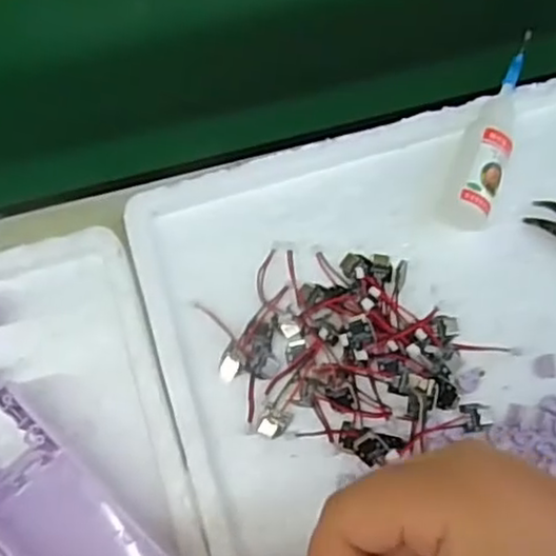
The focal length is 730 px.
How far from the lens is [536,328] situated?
0.329 m

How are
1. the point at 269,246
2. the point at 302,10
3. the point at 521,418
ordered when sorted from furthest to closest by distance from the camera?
the point at 302,10, the point at 269,246, the point at 521,418

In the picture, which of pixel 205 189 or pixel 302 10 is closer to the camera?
pixel 205 189

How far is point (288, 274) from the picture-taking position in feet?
1.110

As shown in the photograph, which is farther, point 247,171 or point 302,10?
point 302,10

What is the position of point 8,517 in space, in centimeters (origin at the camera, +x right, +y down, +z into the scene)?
(-11.1, 10.0, 30.5)

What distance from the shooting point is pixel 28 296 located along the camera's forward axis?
34.7cm

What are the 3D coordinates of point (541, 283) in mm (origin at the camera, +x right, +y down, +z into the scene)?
(122, 3, 332)

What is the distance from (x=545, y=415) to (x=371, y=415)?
7.7 cm

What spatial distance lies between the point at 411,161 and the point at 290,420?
13.5 cm

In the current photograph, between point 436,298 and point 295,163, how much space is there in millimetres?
94

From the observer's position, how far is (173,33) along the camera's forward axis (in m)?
0.414

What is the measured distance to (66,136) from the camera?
42.8cm

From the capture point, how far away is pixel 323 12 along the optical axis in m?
0.415

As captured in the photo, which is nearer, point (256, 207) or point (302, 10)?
point (256, 207)

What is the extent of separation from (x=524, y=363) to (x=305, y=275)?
0.107 m

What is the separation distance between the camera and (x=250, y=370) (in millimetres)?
324

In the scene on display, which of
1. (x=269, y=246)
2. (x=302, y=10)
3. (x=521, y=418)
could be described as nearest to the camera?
(x=521, y=418)

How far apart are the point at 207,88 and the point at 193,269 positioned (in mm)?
127

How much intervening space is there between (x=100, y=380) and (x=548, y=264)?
0.690 feet

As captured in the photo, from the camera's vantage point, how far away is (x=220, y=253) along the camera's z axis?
34.5 cm

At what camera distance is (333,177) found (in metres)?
0.353

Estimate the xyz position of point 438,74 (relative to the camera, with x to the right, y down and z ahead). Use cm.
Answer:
(8.9, -11.2, 40.6)
